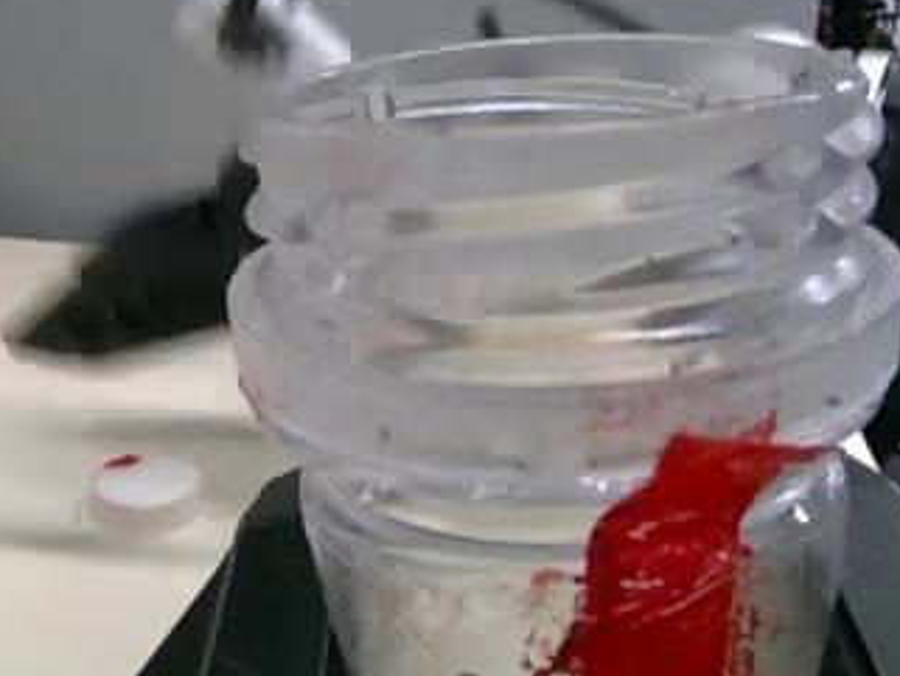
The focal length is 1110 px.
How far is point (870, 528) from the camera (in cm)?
7.2
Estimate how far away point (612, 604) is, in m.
0.062
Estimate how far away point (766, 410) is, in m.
0.061
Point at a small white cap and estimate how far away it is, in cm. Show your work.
Pixel: (138, 492)
Edge pixels: (91, 493), (197, 493)
Apparent size = 197 - 91 = 106 px
True size ≈ 3.6 cm
Distance = focal length * true size / apparent size = 1110 * 3.6 / 106 = 37.7 cm
